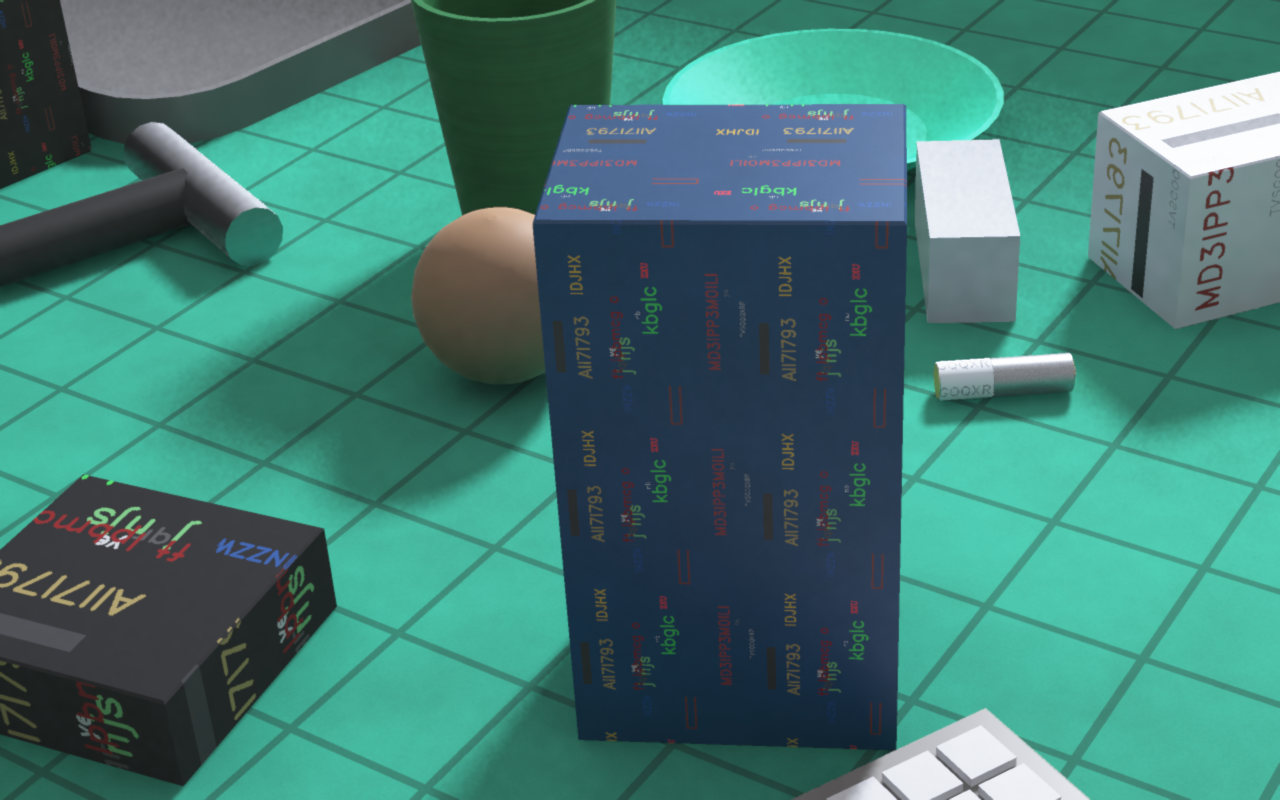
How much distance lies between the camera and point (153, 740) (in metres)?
0.610

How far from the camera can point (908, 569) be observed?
68.8 cm

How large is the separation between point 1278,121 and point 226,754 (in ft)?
1.523

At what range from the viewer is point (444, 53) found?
2.714 feet

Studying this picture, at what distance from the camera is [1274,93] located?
826 millimetres

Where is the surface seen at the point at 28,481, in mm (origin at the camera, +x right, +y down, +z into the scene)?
(-223, 30, 758)

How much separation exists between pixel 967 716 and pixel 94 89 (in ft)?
1.894

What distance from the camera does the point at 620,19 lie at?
109.7cm

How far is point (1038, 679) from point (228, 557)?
255mm

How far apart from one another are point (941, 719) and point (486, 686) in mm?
141

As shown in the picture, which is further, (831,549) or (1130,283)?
(1130,283)

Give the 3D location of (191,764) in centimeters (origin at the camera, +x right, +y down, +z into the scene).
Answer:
(-13.3, 10.8, 61.8)

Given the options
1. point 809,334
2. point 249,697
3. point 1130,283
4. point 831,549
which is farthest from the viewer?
point 1130,283

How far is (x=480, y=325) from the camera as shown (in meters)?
0.757

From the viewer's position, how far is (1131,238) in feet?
2.690

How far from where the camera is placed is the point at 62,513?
0.681 metres

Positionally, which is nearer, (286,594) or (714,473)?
(714,473)

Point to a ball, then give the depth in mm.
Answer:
[482,297], 754 mm

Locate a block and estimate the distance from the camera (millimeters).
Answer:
(966, 232), 801 millimeters
